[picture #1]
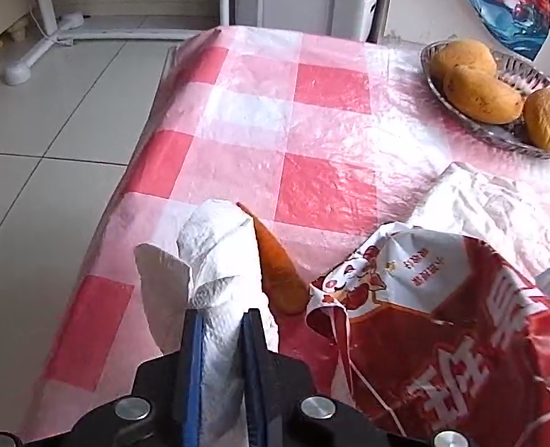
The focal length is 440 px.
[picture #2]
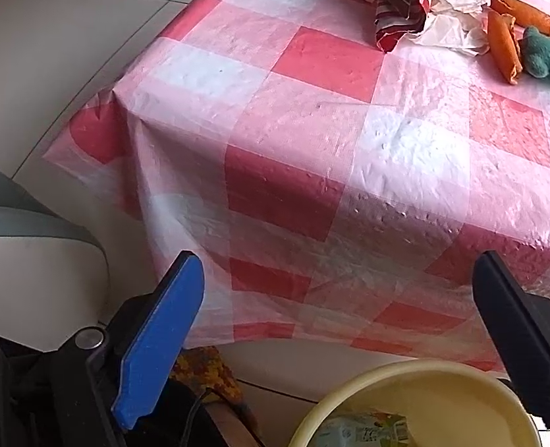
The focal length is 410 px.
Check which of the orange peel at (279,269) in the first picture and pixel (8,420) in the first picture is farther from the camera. pixel (8,420) in the first picture
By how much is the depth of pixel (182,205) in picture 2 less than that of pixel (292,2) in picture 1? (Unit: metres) 0.781
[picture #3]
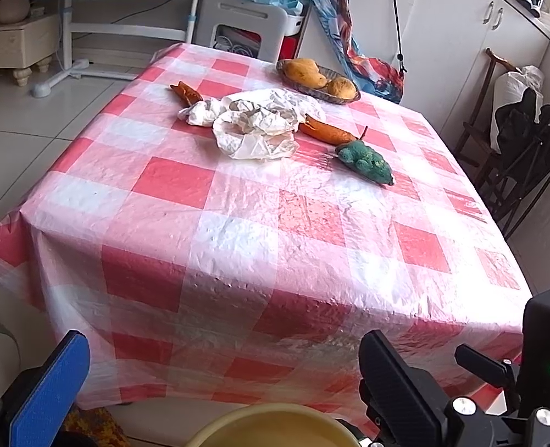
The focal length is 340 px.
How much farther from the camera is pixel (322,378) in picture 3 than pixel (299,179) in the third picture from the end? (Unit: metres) 0.063
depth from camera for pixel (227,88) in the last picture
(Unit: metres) 0.426
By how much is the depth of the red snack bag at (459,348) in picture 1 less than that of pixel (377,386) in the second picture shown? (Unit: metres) 0.176
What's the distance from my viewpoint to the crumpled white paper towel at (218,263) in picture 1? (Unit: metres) 0.128
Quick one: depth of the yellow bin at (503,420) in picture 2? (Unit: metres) 0.287
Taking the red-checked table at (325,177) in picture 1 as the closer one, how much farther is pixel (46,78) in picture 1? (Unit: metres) 0.799
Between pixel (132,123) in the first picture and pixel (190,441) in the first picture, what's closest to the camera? pixel (190,441) in the first picture
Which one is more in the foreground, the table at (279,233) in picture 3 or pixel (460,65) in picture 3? table at (279,233) in picture 3
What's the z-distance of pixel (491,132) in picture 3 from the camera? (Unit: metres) 1.228
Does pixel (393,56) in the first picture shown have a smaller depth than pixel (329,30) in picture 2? No
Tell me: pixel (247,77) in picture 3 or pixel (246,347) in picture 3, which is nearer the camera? pixel (246,347) in picture 3
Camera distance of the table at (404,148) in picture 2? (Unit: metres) 0.180
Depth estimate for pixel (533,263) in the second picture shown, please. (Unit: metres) 0.168
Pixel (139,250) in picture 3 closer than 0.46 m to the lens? Yes
